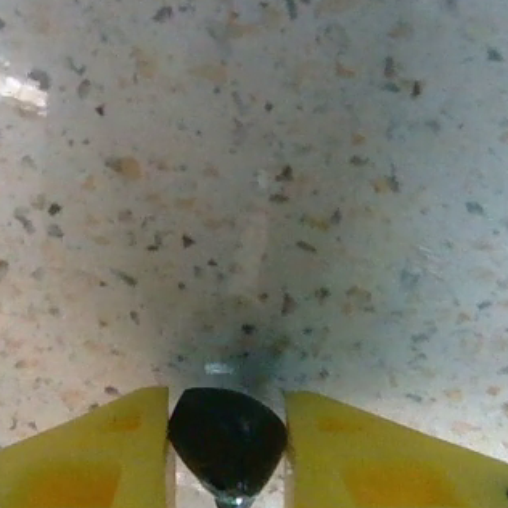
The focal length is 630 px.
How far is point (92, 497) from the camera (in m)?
0.07
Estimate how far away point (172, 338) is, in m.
0.09
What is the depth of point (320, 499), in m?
0.06
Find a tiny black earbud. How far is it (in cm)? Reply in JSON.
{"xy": [227, 431], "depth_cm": 8.3}
